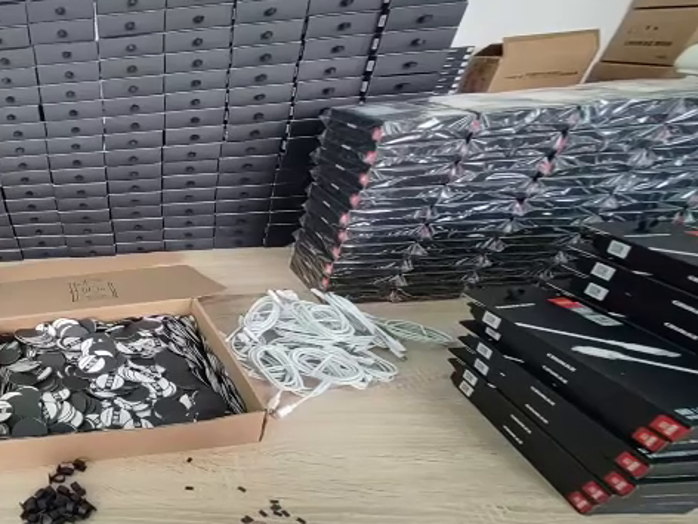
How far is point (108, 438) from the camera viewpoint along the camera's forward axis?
16.60 inches

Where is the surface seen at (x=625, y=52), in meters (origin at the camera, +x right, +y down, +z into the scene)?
(0.978, -1.120, 3.006)

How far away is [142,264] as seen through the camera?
0.859 m

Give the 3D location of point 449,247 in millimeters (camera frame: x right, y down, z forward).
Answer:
(122, -22, 827)

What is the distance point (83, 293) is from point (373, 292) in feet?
1.446

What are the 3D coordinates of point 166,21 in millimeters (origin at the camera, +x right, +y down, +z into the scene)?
(-241, -461, 712)

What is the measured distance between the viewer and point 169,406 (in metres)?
0.487

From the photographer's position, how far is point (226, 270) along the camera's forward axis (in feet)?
2.886

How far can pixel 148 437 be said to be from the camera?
441 millimetres

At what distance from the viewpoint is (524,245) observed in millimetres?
872

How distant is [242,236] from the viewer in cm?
98.4

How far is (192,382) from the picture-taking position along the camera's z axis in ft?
1.756

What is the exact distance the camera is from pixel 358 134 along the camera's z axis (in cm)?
71.5
